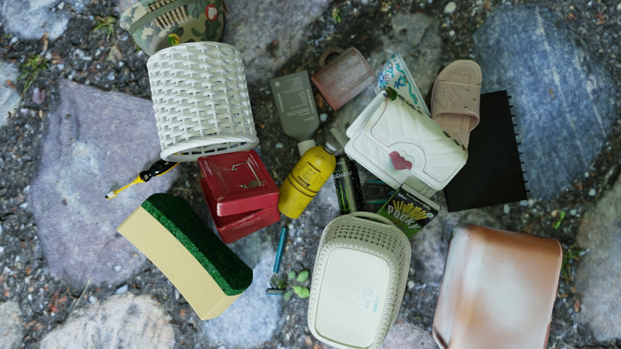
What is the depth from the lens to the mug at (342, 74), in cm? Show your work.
Edge pixels: (317, 89), (363, 56)
Real size across the view ≈ 11.7 cm
Apparent size = √((363 − 317)² + (89 − 56)²) = 57 px
Focal length ≈ 450 px
Depth = focal length × real size ÷ apparent size = 450 × 11.7 ÷ 57 = 92.4 cm
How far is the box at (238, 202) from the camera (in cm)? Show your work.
Edge pixels: (207, 155), (238, 239)
Real size across the view ≈ 17.5 cm
Apparent size = √((238 − 207)² + (239 − 155)²) = 90 px
Depth = focal length × real size ÷ apparent size = 450 × 17.5 ÷ 90 = 87.5 cm
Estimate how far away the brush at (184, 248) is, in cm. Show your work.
Edge pixels: (139, 206), (232, 302)
Real size across the view ≈ 25.9 cm
Apparent size = √((232 − 139)² + (302 − 206)²) = 134 px
Depth = focal length × real size ÷ apparent size = 450 × 25.9 ÷ 134 = 87.0 cm
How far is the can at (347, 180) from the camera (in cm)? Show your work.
Edge pixels: (341, 153), (353, 212)
Real size across the view ≈ 12.3 cm
Apparent size = √((353 − 341)² + (212 − 153)²) = 60 px
Depth = focal length × real size ÷ apparent size = 450 × 12.3 ÷ 60 = 92.2 cm
